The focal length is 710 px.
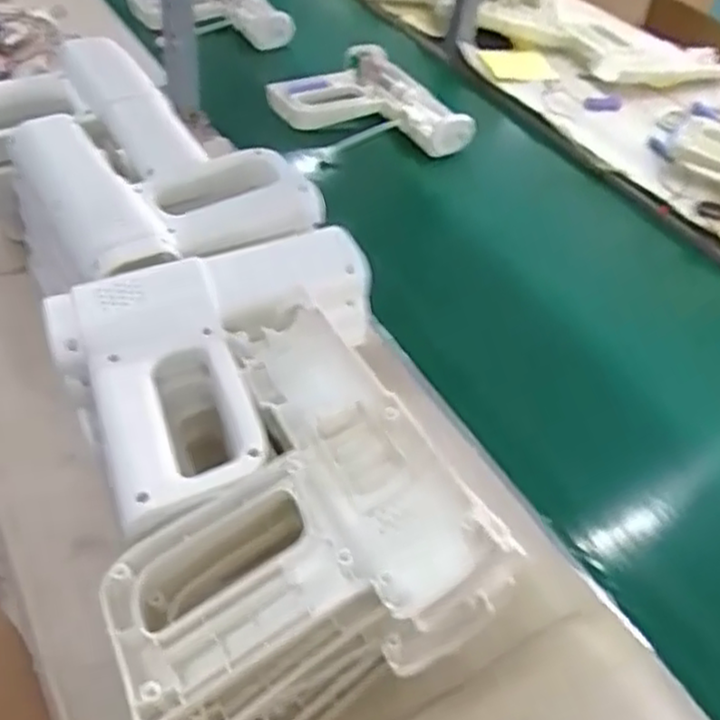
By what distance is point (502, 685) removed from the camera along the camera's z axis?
1.466 feet

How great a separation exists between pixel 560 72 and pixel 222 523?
0.93 meters

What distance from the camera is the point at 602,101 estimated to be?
1.00 meters

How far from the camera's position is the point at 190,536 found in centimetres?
36.4

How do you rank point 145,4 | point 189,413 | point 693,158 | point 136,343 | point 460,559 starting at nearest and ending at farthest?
point 460,559, point 136,343, point 189,413, point 693,158, point 145,4

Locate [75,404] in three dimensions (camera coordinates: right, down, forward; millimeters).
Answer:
(-177, 28, 438)

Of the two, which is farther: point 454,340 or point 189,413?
point 454,340

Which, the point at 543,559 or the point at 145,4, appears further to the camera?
the point at 145,4

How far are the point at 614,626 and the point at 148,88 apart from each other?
55.9 centimetres

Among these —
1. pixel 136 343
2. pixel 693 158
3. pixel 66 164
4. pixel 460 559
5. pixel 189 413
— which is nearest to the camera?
pixel 460 559

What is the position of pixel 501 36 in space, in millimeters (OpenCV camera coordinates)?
(213, -487, 1087)

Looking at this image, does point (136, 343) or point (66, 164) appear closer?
point (136, 343)

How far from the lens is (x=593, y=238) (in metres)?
0.87

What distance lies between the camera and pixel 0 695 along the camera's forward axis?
0.73m

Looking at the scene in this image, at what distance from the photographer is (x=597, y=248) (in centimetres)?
86.6

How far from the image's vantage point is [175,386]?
45.4 centimetres

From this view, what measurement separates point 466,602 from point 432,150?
638 millimetres

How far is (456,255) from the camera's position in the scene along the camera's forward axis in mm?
896

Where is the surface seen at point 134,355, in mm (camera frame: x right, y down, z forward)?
(-136, -3, 426)

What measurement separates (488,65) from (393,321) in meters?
0.41

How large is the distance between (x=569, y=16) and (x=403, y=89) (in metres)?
0.38

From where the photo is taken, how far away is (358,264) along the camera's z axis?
1.596 ft

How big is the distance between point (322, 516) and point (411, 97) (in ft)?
2.22
